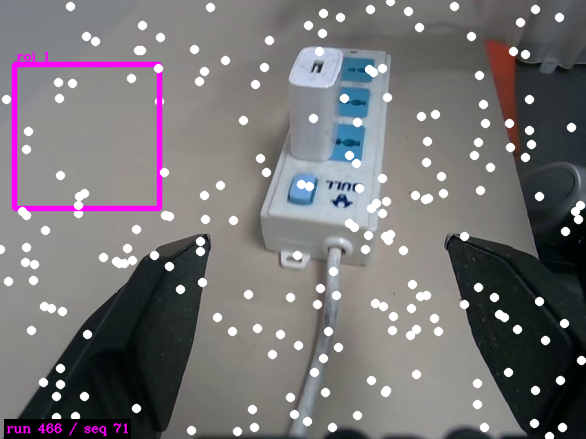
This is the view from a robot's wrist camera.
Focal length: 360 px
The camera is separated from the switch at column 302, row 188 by 175 mm.
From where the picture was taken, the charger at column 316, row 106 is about 165 mm away.
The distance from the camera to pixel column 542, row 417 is 62 mm.
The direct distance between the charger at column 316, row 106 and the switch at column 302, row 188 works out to 39 mm.
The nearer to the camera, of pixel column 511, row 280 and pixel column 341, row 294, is pixel column 511, row 280.
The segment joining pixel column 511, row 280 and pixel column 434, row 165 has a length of 172 mm.
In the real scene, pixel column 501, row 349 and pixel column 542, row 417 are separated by 14 mm, point to point.
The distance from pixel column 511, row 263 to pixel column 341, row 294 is 112 mm.
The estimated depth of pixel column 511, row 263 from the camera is 73 mm.
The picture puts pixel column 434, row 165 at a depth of 231 mm.
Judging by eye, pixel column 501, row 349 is 75 mm from the camera.
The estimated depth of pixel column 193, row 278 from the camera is 88 mm.
